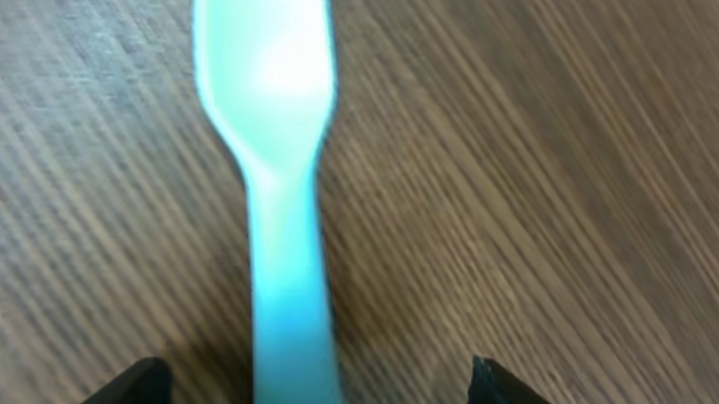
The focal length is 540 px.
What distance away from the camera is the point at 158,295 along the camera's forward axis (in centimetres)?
9.9

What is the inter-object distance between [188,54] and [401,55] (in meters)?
0.04

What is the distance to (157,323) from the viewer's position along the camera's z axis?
99 millimetres

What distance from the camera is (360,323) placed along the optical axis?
0.364 ft

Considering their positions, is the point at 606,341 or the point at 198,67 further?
the point at 606,341

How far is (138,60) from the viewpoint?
9.8 centimetres

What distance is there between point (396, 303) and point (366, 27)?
0.06 m

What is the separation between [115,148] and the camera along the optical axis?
0.318ft

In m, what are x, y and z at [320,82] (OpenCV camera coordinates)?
(-0.008, -0.023, 0.105)

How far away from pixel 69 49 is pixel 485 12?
0.280 ft

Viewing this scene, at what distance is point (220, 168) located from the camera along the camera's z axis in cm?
10.3

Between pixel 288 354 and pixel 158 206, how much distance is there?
0.04 metres

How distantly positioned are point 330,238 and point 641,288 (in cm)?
7.7

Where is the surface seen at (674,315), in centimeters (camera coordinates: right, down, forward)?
(7.6, 2.7, 13.5)

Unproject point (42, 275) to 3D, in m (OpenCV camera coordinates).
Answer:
(-0.057, 0.013, 0.093)

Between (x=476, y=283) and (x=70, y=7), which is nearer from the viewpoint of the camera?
(x=70, y=7)

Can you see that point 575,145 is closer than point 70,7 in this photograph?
No

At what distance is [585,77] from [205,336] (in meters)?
0.10

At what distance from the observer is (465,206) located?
118 mm

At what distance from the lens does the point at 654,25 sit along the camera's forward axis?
0.13m

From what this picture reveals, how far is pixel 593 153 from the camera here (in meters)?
0.13
